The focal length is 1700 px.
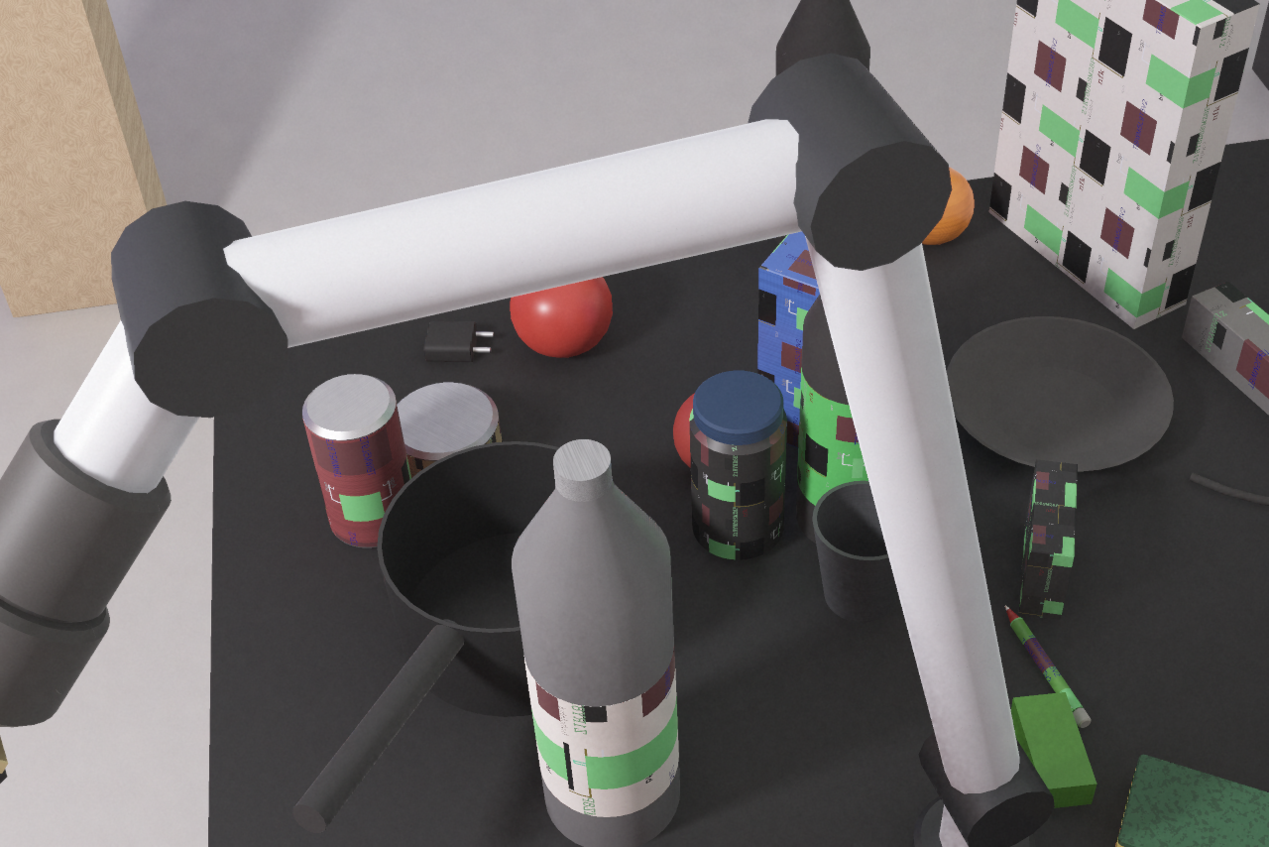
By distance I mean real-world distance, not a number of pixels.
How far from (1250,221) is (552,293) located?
2.047ft

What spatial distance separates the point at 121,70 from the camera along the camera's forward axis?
92.88 inches

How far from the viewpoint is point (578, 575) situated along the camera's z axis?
90.0 centimetres

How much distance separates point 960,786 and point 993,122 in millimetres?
1943

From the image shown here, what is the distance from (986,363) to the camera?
4.442 feet

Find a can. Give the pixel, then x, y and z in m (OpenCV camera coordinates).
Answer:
(446,422), at (-0.144, -0.001, 1.301)

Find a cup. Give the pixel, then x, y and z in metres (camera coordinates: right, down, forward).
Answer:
[855,535], at (0.156, 0.079, 1.204)

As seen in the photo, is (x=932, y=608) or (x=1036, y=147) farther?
(x=1036, y=147)

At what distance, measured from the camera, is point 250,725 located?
1.15m

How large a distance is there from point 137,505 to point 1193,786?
2.311ft

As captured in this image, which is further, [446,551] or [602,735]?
[446,551]

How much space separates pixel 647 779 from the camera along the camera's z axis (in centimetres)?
102.8

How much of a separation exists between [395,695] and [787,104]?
54.0cm

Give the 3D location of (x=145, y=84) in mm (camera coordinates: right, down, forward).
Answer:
(-839, -580, 2911)

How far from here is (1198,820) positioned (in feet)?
3.40

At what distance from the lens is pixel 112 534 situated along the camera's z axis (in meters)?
0.63

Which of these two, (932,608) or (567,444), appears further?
(567,444)

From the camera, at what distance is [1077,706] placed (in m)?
1.12

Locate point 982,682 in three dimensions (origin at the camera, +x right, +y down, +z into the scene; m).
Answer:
(0.178, 0.133, 0.869)
